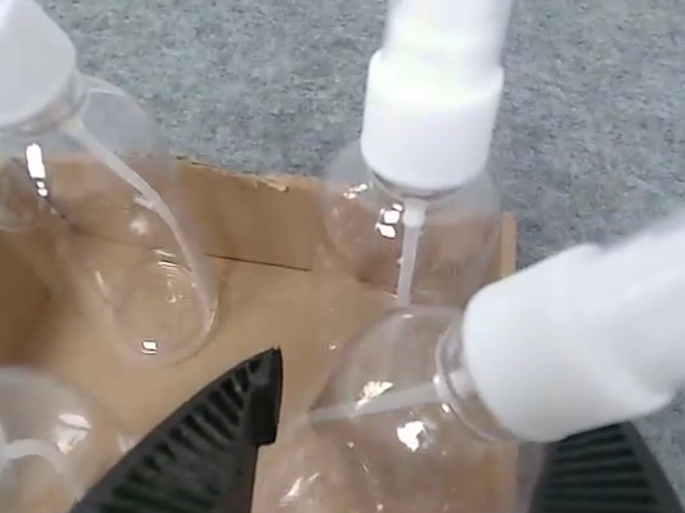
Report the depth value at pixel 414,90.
10.0 cm
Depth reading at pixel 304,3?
33.0 cm
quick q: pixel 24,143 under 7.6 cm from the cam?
no
